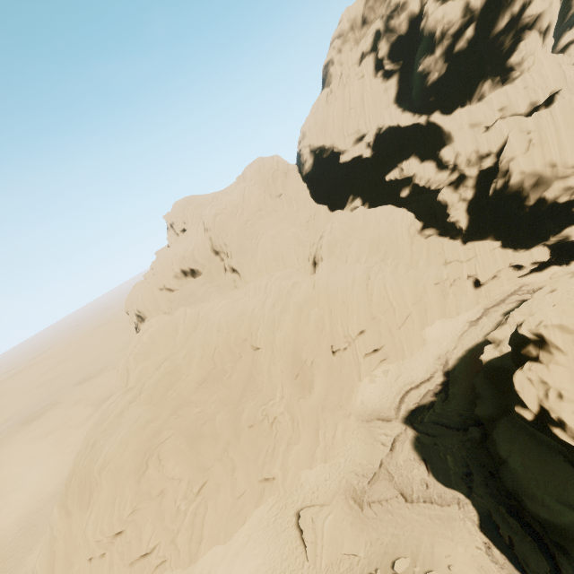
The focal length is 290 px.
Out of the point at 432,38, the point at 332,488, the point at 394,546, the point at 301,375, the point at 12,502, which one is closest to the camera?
the point at 394,546

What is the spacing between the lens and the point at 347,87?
4534 cm

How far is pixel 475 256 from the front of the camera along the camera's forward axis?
35219mm

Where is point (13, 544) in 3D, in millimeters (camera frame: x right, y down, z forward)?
(-29297, 27571, 30688)

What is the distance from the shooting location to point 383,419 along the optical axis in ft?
87.6

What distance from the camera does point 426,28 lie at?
107 feet

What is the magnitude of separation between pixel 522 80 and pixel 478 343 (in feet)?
90.2

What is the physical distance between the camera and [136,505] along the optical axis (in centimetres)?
2133

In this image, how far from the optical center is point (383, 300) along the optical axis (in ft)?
104

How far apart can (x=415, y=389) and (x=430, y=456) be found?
6.98m

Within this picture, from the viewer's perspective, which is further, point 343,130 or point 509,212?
point 343,130

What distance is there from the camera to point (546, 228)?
1264 inches

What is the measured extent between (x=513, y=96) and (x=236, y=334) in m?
38.3

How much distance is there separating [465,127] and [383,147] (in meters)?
10.8

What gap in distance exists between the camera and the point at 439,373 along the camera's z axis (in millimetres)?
28625

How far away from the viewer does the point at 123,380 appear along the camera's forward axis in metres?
28.8

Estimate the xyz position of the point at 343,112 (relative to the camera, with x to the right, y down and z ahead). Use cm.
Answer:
(886, -2714, 4466)

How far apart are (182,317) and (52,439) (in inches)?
1412

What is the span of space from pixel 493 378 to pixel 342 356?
48.3ft

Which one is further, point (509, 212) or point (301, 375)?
point (509, 212)

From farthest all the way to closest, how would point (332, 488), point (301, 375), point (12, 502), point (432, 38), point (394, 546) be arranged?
1. point (12, 502)
2. point (432, 38)
3. point (301, 375)
4. point (332, 488)
5. point (394, 546)

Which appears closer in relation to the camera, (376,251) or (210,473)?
(210,473)

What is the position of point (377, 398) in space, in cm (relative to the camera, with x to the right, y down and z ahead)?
(912, 1130, 2905)
